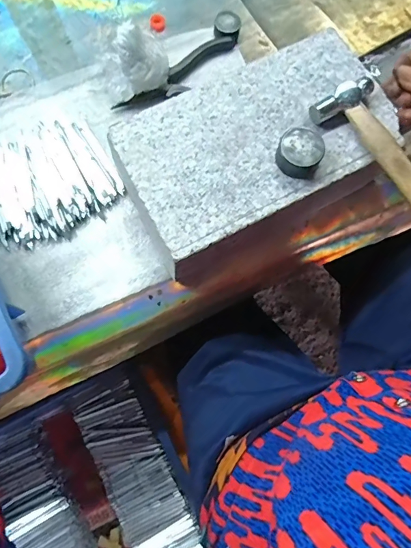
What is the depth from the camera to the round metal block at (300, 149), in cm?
34.6
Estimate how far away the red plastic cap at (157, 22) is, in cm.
48.2
